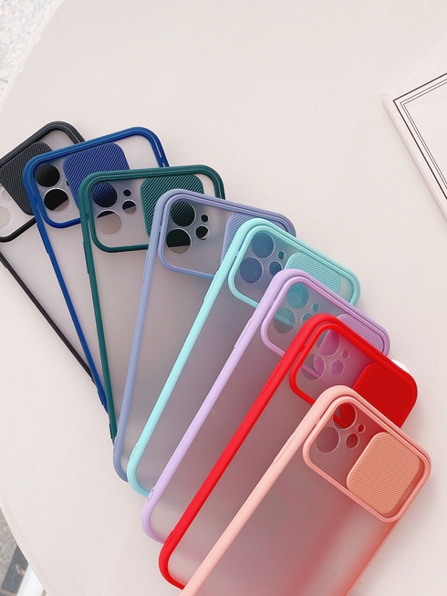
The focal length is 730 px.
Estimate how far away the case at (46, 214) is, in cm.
40.2
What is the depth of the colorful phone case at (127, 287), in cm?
39.2
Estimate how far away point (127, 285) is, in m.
0.39
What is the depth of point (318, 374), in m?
0.37
